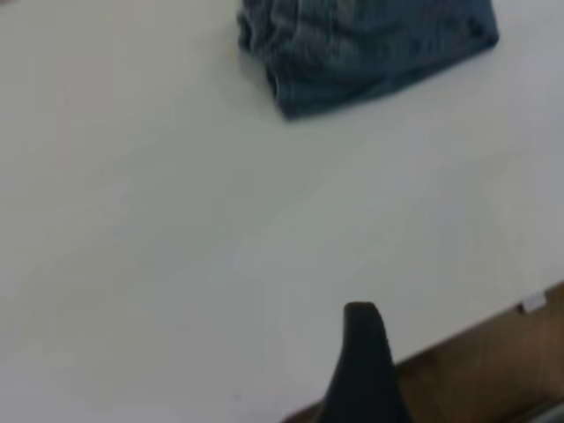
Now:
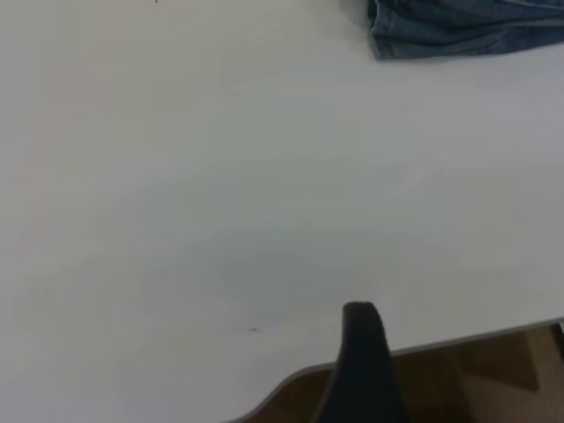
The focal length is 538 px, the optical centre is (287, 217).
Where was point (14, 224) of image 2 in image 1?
[0, 398]
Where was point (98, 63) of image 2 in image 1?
[25, 209]
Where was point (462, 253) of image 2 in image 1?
[394, 330]
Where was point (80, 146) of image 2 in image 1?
[36, 303]
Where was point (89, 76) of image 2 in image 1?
[21, 226]
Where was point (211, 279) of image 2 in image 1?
[196, 407]
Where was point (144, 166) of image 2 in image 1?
[104, 310]
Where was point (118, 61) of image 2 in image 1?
[45, 203]
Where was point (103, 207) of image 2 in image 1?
[78, 361]
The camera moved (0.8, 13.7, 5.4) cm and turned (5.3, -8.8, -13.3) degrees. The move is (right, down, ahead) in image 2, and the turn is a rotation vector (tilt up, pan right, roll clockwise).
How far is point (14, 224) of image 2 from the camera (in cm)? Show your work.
Match in image 1: (0, 398)
Lens distortion: small
Corrected for the turn = (0, 398) rotated by (-5.3, 8.8, 13.3) degrees = (55, 380)
Disparity in y = 380 - 224 = 156 px
Pixels from centre = 380 - 217 = 163 px
Depth = (focal length * move down - pixels from centre * move ahead) / disparity = (538 * 13.7 - 163 * 5.4) / 156 = (7370.6 - 880.2) / 156 = 6490.4 / 156 = 41.6 cm
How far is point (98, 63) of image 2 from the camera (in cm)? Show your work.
Match in image 1: (25, 209)
Lens distortion: small
Corrected for the turn = (25, 209) rotated by (-5.3, 8.8, 13.3) degrees = (123, 210)
Disparity in y = 210 - 63 = 147 px
Pixels from centre = 210 - 217 = -7 px
Depth = (focal length * move down - pixels from centre * move ahead) / disparity = (538 * 13.7 - (-7) * 5.4) / 147 = (7370.6 - (-37.8)) / 147 = 7408.4 / 147 = 50.4 cm
